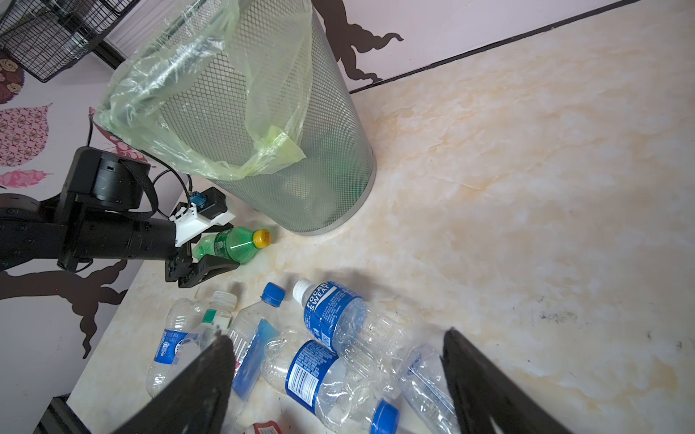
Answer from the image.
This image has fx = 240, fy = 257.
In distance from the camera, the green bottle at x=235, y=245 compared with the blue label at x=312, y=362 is farther.
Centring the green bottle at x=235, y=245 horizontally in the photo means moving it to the right.
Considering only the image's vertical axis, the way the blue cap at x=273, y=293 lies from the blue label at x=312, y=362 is up.
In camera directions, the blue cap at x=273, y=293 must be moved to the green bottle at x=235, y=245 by 0.084 metres to the left, 0.053 metres up and 0.072 metres forward.
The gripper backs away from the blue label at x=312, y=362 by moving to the right.
